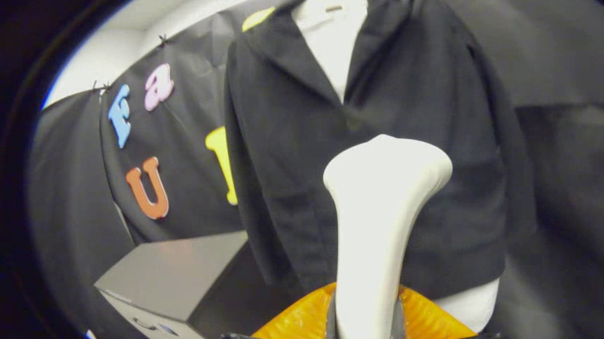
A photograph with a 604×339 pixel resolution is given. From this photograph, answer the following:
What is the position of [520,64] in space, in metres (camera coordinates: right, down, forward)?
(0.413, -0.288, 0.253)

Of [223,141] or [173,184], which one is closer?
[223,141]

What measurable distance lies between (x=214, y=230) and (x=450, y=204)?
93.2 centimetres

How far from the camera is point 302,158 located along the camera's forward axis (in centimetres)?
32.0

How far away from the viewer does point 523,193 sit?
208mm

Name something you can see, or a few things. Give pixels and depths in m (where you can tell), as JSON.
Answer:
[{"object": "grey box", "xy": [175, 275]}, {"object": "white garment steamer", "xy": [378, 235]}, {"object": "white inner shirt", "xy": [334, 36], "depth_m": 0.299}, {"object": "black jacket", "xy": [324, 121], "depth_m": 0.300}]

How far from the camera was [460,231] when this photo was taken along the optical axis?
0.810ft

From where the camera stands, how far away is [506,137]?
21.6 cm

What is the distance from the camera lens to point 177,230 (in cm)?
98.7

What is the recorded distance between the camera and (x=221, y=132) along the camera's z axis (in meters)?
0.800

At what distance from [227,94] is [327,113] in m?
0.222

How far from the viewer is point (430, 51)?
0.241 meters

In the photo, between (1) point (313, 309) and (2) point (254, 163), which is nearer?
(1) point (313, 309)

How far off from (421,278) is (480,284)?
10.6 cm

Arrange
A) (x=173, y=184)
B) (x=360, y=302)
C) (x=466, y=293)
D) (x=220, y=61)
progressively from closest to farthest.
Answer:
(x=360, y=302) < (x=466, y=293) < (x=220, y=61) < (x=173, y=184)

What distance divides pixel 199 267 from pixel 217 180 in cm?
50.9

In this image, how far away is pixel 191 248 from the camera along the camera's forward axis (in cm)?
50.7

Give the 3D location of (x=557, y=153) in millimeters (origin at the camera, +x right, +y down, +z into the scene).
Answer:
(474, -64, 222)
